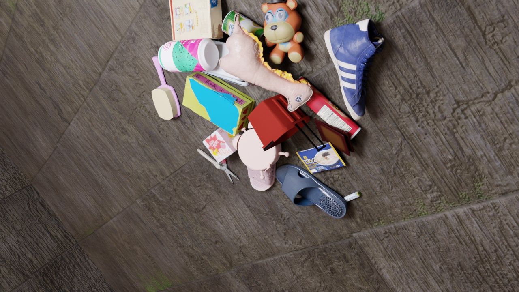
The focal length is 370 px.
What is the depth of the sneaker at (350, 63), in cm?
88.8
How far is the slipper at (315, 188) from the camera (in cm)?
116.1
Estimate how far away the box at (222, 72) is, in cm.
109.2
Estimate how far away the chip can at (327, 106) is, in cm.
101.3
